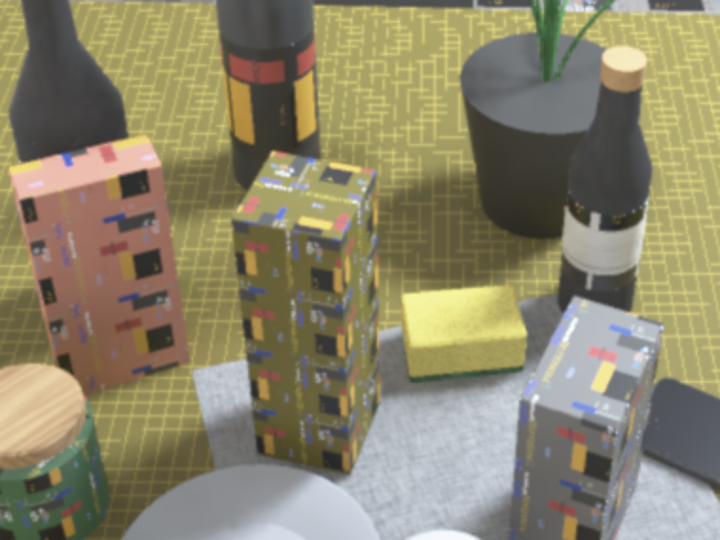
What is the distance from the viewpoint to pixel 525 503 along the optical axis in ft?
2.81

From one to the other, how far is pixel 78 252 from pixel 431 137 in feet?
1.33

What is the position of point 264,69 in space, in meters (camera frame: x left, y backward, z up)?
(0.075, -1.099, 0.159)

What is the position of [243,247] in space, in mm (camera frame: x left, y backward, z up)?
(70, -846, 14)

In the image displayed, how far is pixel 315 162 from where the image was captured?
0.87 meters

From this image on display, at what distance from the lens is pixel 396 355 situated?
3.435 feet

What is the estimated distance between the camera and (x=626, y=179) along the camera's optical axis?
3.165ft

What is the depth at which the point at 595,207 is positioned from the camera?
98.2 cm

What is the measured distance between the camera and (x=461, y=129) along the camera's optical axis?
125.3 centimetres

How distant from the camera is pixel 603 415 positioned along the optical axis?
30.97 inches

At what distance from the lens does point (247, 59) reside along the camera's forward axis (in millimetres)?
1096

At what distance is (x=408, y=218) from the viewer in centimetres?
116.3

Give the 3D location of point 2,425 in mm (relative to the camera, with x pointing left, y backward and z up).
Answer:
(216, -873, -94)

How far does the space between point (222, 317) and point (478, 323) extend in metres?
0.20
